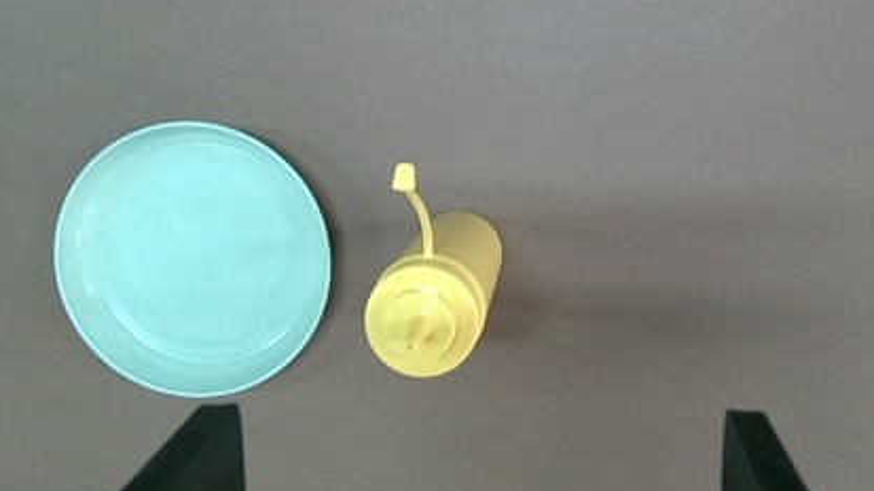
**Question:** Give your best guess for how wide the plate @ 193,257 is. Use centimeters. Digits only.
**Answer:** 19.5

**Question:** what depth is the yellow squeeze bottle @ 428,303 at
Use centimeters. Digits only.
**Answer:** 42.5

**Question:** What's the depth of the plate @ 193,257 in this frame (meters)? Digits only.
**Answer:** 0.591

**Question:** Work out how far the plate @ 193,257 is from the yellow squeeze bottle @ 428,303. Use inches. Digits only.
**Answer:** 10.0

